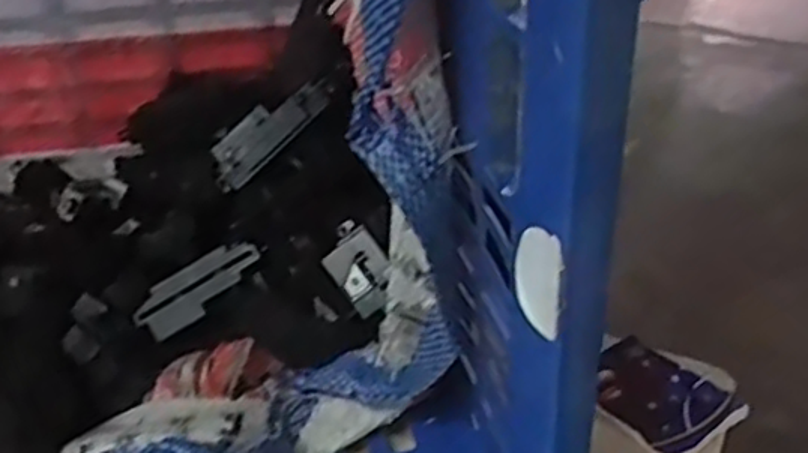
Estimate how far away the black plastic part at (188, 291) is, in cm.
59.3
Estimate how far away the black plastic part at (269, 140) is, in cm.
61.9
